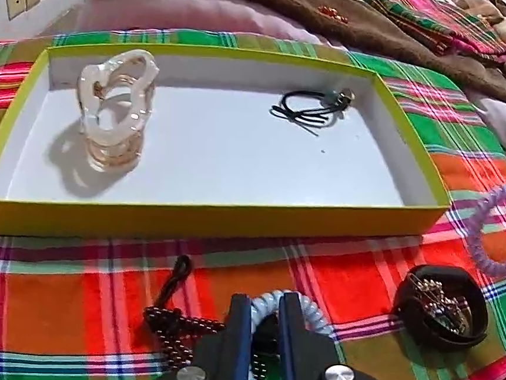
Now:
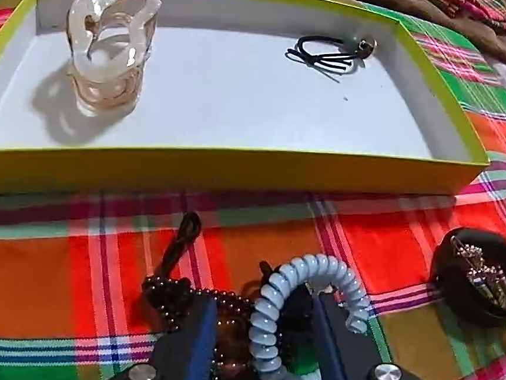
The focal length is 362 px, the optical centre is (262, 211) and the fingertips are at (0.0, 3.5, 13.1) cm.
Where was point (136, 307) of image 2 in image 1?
[138, 332]
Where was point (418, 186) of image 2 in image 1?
[383, 229]
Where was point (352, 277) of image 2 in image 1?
[315, 309]
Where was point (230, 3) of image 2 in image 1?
[221, 64]
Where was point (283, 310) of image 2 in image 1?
[255, 335]
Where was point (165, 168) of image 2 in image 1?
[162, 219]
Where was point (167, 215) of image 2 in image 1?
[164, 257]
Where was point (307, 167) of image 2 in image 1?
[283, 218]
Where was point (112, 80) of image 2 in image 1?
[118, 143]
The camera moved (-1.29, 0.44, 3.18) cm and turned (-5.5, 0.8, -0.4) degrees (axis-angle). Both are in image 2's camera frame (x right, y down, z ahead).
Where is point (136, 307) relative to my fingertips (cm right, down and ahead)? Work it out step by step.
In image 1: (138, 332)
Lens distortion: too large to triangulate
Estimated depth ≈ 12.8 cm
Right of the camera ≈ -4.7 cm
Down from the camera ≈ 3.6 cm
Offset = (right, down, depth) − fingertips = (-4.7, 3.6, 12.8) − (0.0, 3.5, 13.1) = (-4.7, 0.1, -0.3) cm
If I closed now, would that point be between the fingertips? maybe
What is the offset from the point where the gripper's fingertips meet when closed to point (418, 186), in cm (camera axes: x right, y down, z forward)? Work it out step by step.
In image 1: (383, 229)
Lens distortion: too large to triangulate
Estimated depth ≈ 18.4 cm
Right of the camera ≈ 8.5 cm
Down from the camera ≈ -1.4 cm
Offset = (right, down, depth) − fingertips = (8.5, -1.4, 18.4) − (0.0, 3.5, 13.1) = (8.5, -4.9, 5.3) cm
If I closed now, would that point be between the fingertips? no
